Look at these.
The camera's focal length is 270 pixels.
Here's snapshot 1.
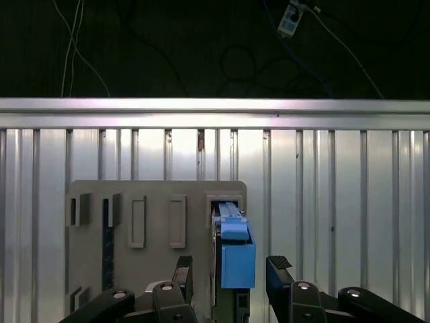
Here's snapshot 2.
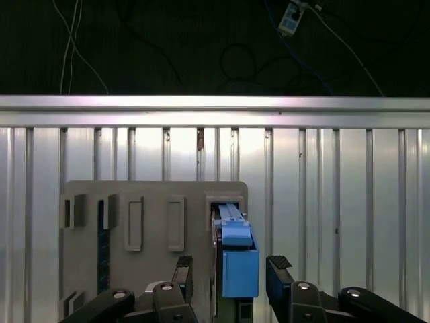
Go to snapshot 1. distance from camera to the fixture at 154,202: 30.9cm
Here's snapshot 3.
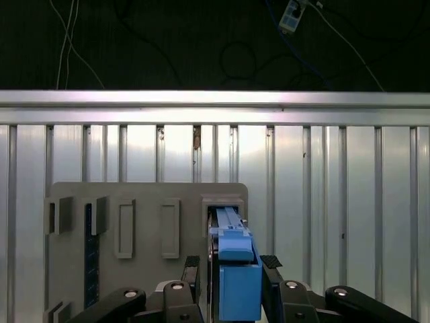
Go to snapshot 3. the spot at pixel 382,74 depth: 111.7cm
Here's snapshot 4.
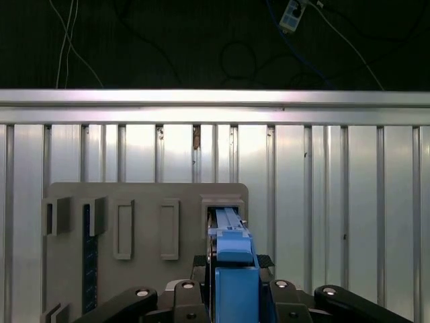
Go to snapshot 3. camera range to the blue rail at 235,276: 12.6cm
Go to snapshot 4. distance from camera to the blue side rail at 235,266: 12.5cm
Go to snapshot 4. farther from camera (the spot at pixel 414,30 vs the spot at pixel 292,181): The spot at pixel 414,30
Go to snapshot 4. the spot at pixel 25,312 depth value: 27.8cm
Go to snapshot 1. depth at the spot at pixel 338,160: 32.3cm
